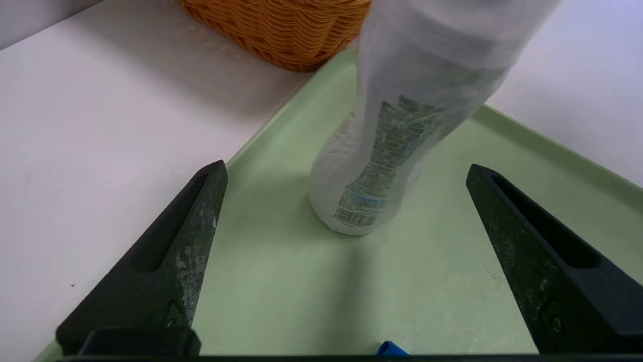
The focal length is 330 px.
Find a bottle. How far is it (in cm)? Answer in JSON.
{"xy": [440, 47], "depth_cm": 7.4}
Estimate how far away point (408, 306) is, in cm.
16.0
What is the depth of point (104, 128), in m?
0.186
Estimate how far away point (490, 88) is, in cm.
8.6
